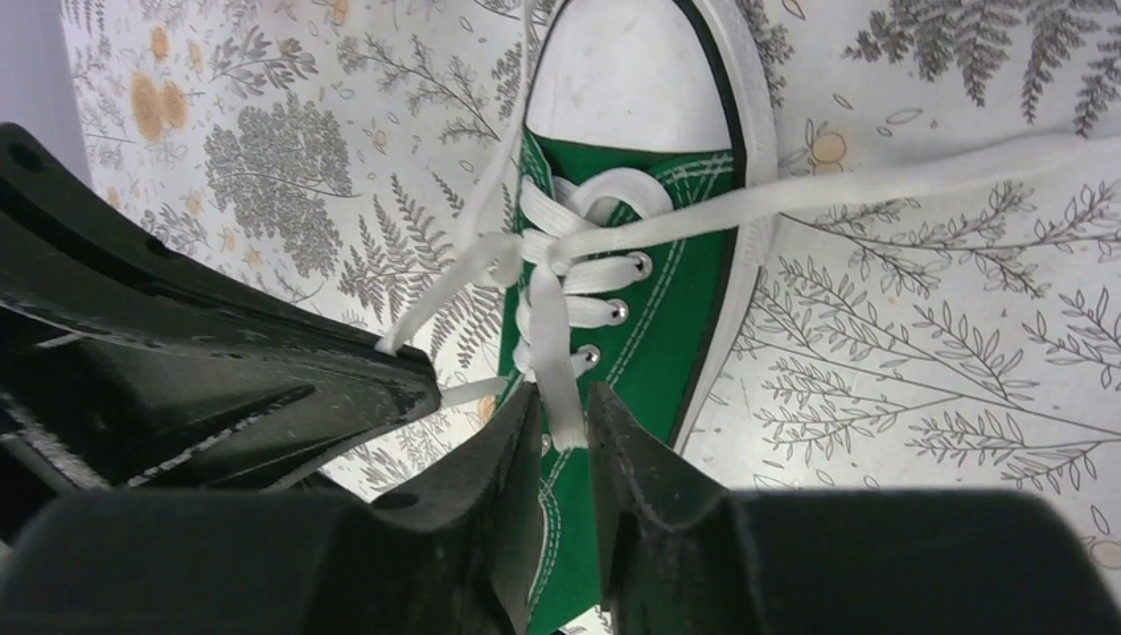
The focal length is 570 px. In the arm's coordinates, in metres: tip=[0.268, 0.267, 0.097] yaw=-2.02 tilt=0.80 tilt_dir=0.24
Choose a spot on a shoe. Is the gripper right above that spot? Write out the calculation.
Shoe: pixel (628, 258)
Spot straight below the gripper: (654, 338)
Gap right in the image ≈ -0.005 m
Gap up in the image ≈ 0.029 m
Image right, in the arm's axes = (cos(yaw), sin(yaw)) = (cos(-2.02), sin(-2.02)) = (-0.434, -0.901)
Image up, in the arm's axes = (-sin(yaw), cos(yaw)) = (0.901, -0.434)
Move = gap right · image right + gap up · image up = -0.005 · (-0.434, -0.901) + 0.029 · (0.901, -0.434) = (0.028, -0.008) m
Target = tip + move = (0.268, 0.267) + (0.028, -0.008) = (0.296, 0.259) m
Length of the move = √(0.028² + (-0.008)²) = 0.029 m
Lined up (within 0.02 m)? 0.029 ≥ 0.02, so no
